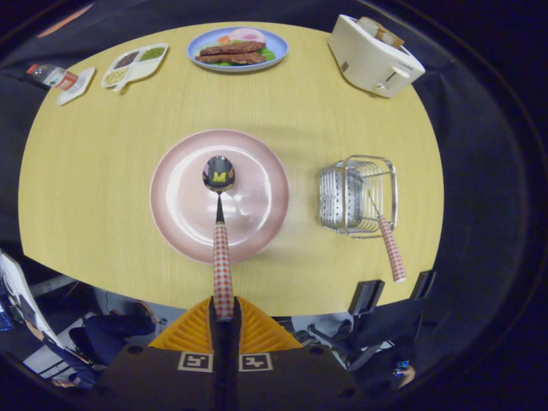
**Question:** Please give distance of the round wooden table seen at (97, 174) from the pink plate seen at (177, 229). Answer in a sentence.
**Answer:** Between the round wooden table seen at (97, 174) and the pink plate seen at (177, 229), the distance is 21 centimeters.

**Question:** Next: the point at (366, 219) or the pink plate seen at (177, 229), which is closer to the camera? Answer in a sentence.
**Answer:** Between the point at (366, 219) and the pink plate seen at (177, 229), the one more in the foreground is the pink plate seen at (177, 229).

**Question:** Along the viewing direction, how far away is the round wooden table seen at (97, 174)? Answer in a sentence.
**Answer:** The round wooden table seen at (97, 174) lies at roughly 25 centimeters from the camera.

**Question:** Depth check: is the point at (161, 346) in front of the point at (303, 228) from the camera's point of view? (Y/N)
**Answer:** Y.

**Question:** the camera and the point at (337, 304) more than 48 centimeters apart? (Y/N)
**Answer:** N.

**Question:** Depth of the point at (102, 97) from the viewer? Answer in a sentence.
**Answer:** The estimated depth of the point at (102, 97) from the camera is 25 centimeters.

